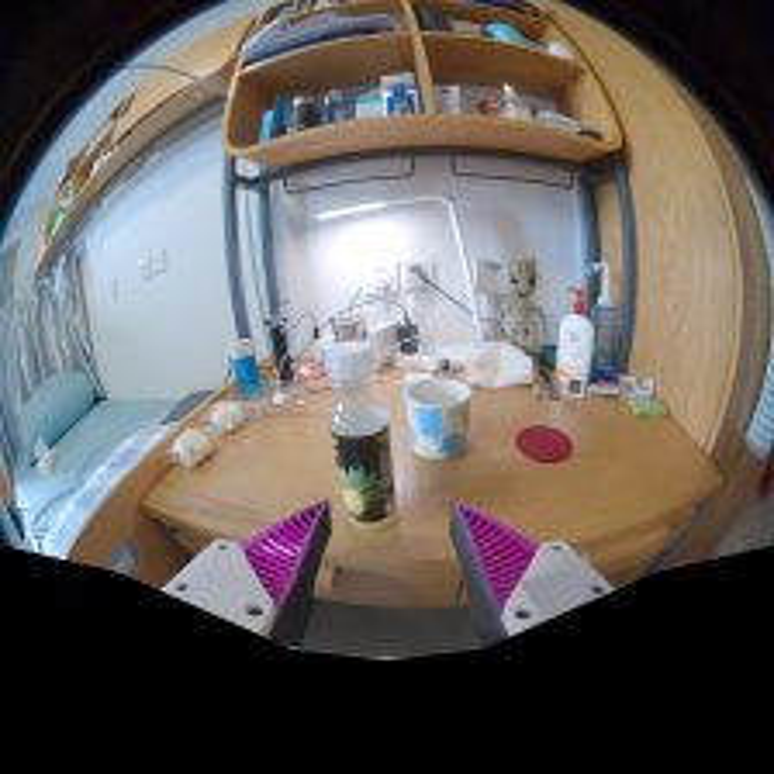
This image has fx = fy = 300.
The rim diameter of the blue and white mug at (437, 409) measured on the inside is 7 centimeters.
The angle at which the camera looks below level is 24 deg.
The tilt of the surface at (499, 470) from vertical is 90 deg.
